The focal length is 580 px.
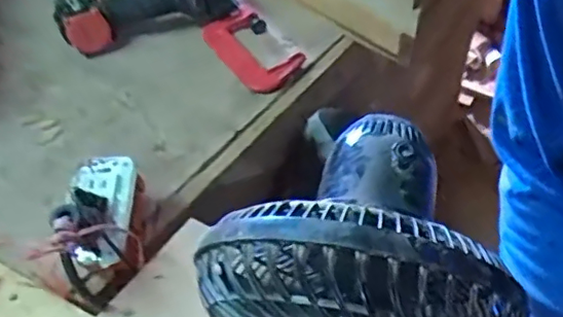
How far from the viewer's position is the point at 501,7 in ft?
6.462

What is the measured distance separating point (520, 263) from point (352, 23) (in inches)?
18.29

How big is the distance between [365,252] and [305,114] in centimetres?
52.0

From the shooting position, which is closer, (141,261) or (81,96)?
(141,261)

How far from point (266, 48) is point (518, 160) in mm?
500

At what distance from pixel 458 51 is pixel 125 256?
1182 mm

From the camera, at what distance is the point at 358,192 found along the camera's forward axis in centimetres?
38.6

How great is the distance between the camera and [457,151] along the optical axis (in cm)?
171.5

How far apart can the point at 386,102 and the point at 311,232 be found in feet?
2.833

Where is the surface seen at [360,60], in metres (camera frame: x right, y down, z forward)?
(0.121, -0.150, 0.885)

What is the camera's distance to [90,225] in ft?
1.733

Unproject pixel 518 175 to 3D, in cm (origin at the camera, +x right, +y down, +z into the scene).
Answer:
(17.4, 1.2, 40.7)

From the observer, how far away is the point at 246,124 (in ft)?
2.461

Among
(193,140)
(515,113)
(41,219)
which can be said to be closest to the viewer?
(515,113)

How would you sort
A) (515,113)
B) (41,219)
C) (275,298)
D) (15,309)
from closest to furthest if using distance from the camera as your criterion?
(275,298), (515,113), (15,309), (41,219)

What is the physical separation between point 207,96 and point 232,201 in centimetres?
14.6

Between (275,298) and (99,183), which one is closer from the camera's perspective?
(275,298)

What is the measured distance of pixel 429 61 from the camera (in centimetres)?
131.8

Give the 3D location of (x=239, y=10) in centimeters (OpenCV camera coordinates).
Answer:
(-5.7, -21.2, 86.3)

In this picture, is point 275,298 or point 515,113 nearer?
point 275,298

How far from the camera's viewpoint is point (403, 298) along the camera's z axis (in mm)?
292

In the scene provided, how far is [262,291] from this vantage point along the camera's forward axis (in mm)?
310

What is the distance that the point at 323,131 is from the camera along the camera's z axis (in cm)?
82.1
